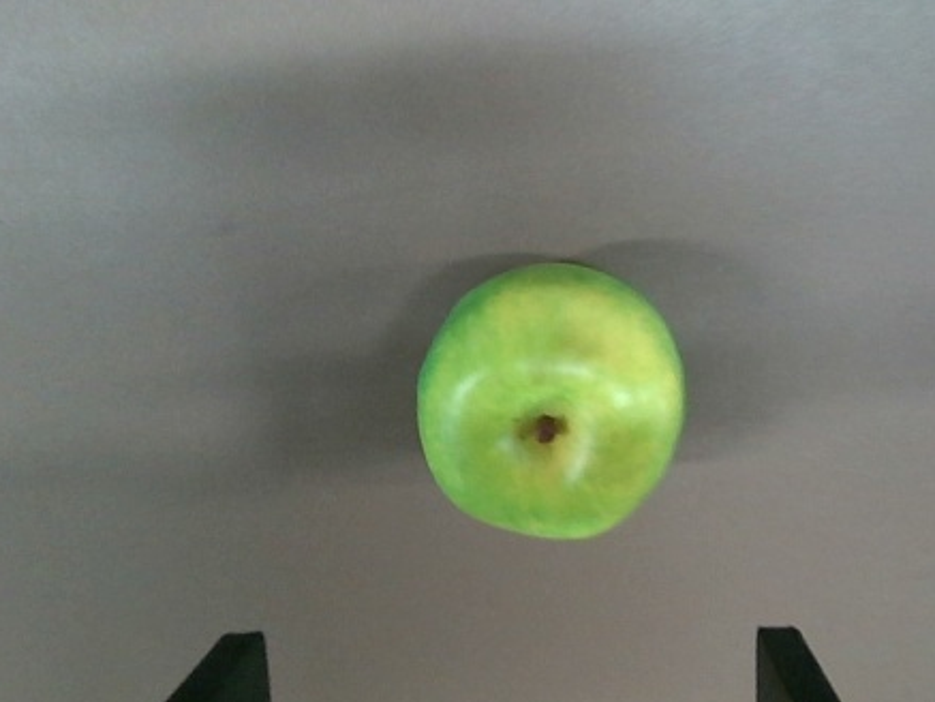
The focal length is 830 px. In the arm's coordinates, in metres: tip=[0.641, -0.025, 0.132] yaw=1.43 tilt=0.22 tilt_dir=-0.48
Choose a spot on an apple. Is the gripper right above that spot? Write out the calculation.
Apple: at (550, 399)
Where the gripper would land: (544, 481)
Offset right in the image ≈ 0.003 m
Offset up in the image ≈ 0.024 m
Image right, in the arm's axes = (cos(yaw), sin(yaw)) = (cos(1.43), sin(1.43)) = (0.140, 0.990)
Image up, in the arm's axes = (-sin(yaw), cos(yaw)) = (-0.990, 0.140)
Move = offset right × image right + offset up × image up = 0.003 × (0.140, 0.990) + 0.024 × (-0.990, 0.140) = (-0.023, 0.006) m
Target = tip + move = (0.641, -0.025) + (-0.023, 0.006) = (0.618, -0.019) m
Length of the move = √((-0.023)² + 0.006²) = 0.024 m
Lined up (within 0.02 m)? 0.024 ≥ 0.02, so no
